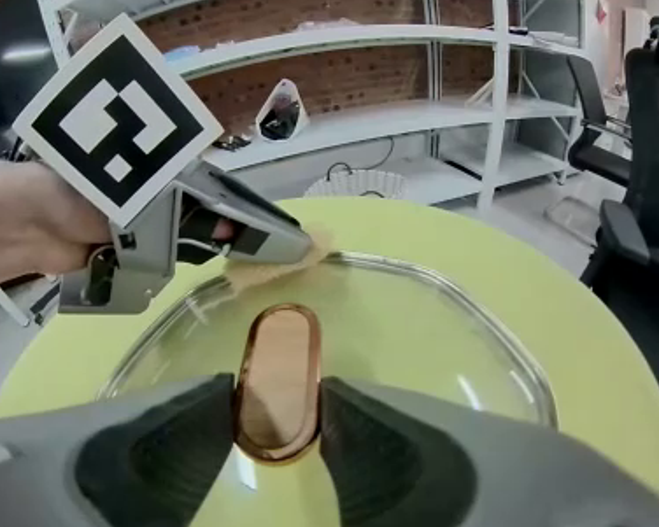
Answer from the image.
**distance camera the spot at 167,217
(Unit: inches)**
4.2 in

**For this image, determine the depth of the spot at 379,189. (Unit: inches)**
49.0 in

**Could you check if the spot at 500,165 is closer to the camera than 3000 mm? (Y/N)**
Y

